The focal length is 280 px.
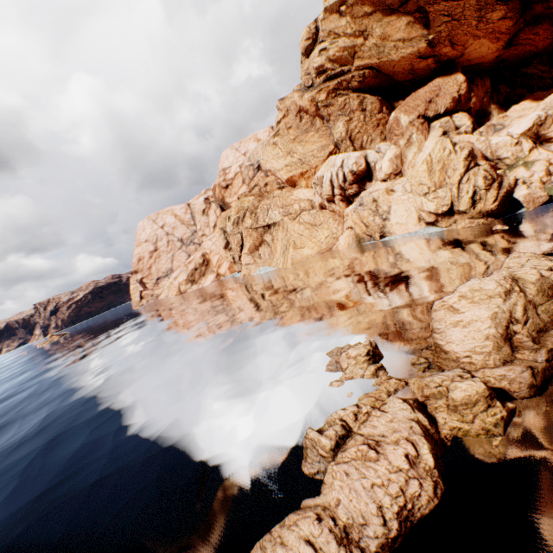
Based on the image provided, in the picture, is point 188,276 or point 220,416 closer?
point 220,416

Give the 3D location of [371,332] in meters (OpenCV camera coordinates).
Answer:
(4.76, 2.80, 13.91)

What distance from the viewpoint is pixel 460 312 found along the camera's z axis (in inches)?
347

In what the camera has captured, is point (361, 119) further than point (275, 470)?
Yes

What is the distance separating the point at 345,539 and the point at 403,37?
46.0 meters

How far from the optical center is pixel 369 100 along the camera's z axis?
134 feet

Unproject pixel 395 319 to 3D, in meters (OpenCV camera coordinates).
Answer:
(6.11, 2.20, 14.21)

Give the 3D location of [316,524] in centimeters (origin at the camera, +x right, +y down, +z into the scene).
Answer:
(83, 511, 571)

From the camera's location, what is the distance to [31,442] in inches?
675

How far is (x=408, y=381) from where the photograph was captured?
9602mm

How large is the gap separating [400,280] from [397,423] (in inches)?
539

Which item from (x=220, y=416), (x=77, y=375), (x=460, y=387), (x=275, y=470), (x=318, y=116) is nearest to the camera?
(x=460, y=387)

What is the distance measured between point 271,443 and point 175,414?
6551 millimetres

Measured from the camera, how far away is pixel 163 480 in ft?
31.3

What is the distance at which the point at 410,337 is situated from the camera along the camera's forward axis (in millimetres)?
12117

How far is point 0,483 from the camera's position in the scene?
13.8 metres

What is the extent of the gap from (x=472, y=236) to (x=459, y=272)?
824cm

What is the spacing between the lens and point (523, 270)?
8.69 meters

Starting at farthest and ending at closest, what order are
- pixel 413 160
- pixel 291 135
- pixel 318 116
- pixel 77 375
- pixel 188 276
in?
pixel 188 276, pixel 291 135, pixel 318 116, pixel 413 160, pixel 77 375

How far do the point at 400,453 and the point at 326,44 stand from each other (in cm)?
4916

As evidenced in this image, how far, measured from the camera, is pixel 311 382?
11.8 meters

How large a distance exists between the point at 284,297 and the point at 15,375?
51.4 metres

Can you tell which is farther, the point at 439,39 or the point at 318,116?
the point at 318,116
